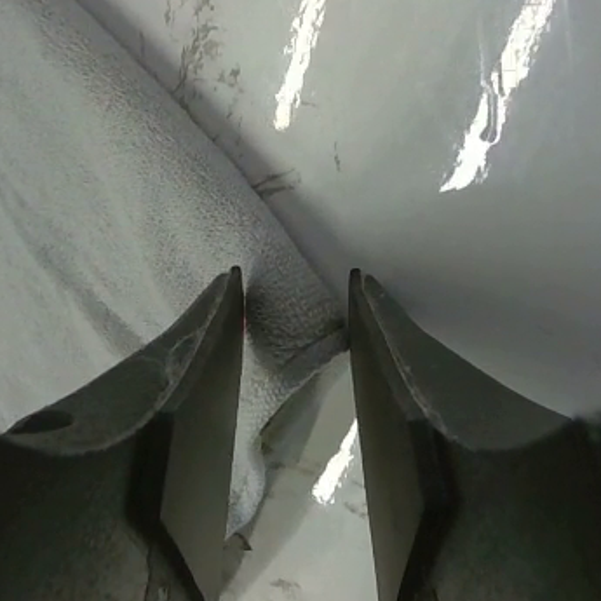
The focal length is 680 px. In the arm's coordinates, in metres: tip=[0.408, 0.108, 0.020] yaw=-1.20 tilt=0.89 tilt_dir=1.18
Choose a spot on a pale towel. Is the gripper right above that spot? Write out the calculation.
Pale towel: at (72, 211)
Spot straight below the gripper: (299, 293)
Gap right in the picture ≈ -0.102 m
Gap up in the picture ≈ -0.004 m
Picture right, in the arm's axes = (cos(yaw), sin(yaw)) = (cos(-1.20), sin(-1.20)) = (0.362, -0.932)
Picture up, in the arm's axes = (-sin(yaw), cos(yaw)) = (0.932, 0.362)
Move = gap right × picture right + gap up × picture up = -0.102 × (0.362, -0.932) + (-0.004) × (0.932, 0.362) = (-0.041, 0.094) m
New position = tip + move = (0.408, 0.108) + (-0.041, 0.094) = (0.367, 0.202) m
Length of the move = √((-0.041)² + 0.094²) = 0.103 m
Lined up (within 0.02 m)? 0.103 ≥ 0.02, so no
